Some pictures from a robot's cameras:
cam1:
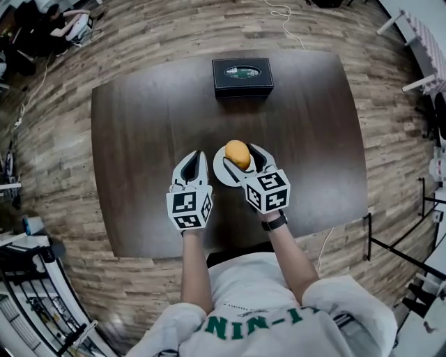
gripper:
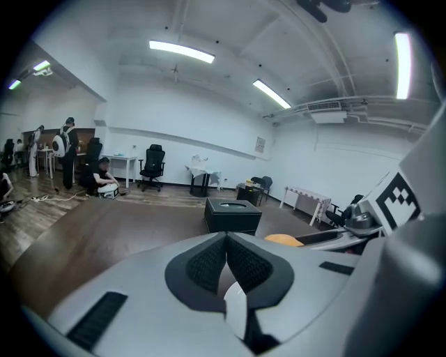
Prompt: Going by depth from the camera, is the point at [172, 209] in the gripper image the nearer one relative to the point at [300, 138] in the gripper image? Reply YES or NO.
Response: YES.

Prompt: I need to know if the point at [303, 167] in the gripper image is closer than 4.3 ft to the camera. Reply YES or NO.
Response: NO.

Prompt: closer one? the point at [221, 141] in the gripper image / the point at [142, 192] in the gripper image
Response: The point at [142, 192] in the gripper image.

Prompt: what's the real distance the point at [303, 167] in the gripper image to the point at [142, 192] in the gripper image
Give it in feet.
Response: 16.7 ft.

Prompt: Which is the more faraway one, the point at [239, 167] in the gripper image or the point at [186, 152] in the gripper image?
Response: The point at [239, 167] in the gripper image.

